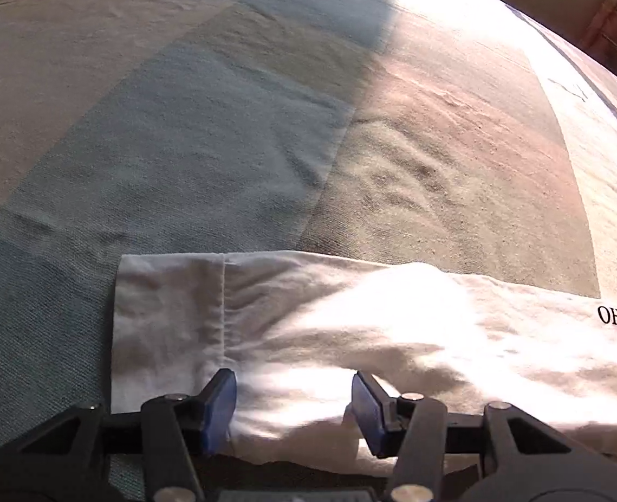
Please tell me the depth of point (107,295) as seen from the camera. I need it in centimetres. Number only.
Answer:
17.2
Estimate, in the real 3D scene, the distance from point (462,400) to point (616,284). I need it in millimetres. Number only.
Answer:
233
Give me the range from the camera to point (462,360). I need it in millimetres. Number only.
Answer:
170
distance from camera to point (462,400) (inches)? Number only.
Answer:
6.3
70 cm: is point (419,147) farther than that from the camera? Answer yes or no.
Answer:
no
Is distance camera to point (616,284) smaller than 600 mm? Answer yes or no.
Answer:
yes
